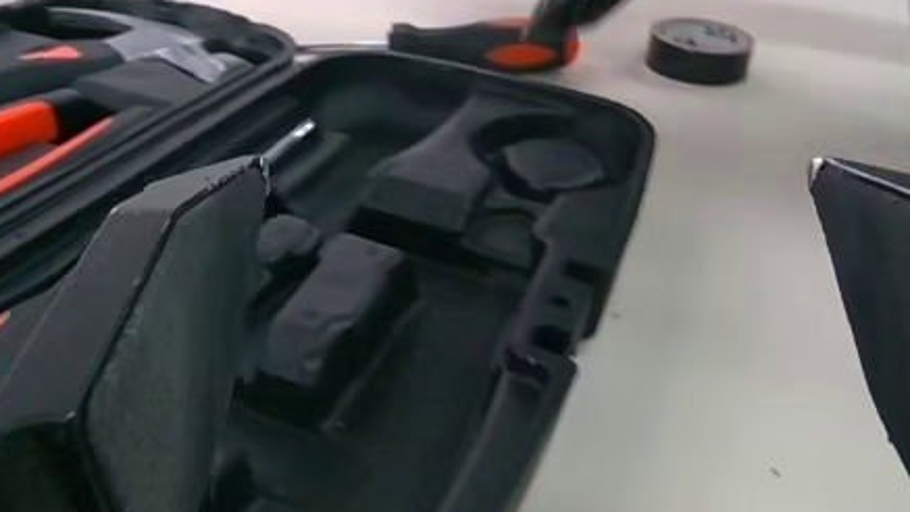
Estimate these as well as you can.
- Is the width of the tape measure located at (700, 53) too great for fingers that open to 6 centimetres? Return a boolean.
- False
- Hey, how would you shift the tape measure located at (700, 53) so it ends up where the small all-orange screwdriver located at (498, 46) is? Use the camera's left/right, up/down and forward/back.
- Left: 9.5 centimetres, up: 0.2 centimetres, back: 0.7 centimetres
